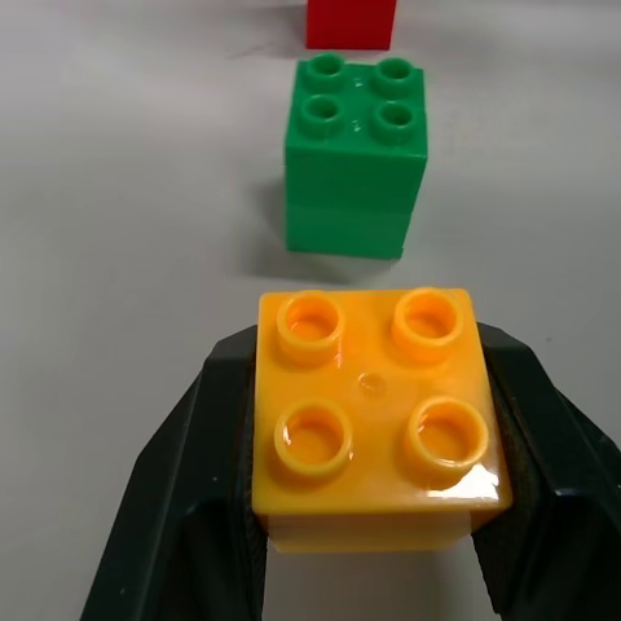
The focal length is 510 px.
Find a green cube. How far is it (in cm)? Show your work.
Position in the image: (355, 139)
Edge pixels: (349, 253), (361, 65)
Size in pixels = sqrt((361 - 349)^2 + (253 - 65)^2) = 188 px
Actual size: about 4.6 cm
Depth = focal length * actual size / size in pixels = 510 * 4.6 / 188 = 12.5 cm
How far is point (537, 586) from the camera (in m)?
0.064
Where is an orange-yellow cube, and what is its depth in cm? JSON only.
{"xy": [378, 456], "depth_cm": 6.9}
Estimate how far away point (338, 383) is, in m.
0.074
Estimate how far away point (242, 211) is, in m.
0.144
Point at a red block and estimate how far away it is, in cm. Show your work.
Position in the image: (343, 25)
Edge pixels: (307, 24), (392, 24)
Size in pixels = 392 - 307 = 85 px
Actual size: about 3.0 cm
Depth = focal length * actual size / size in pixels = 510 * 3.0 / 85 = 18.0 cm
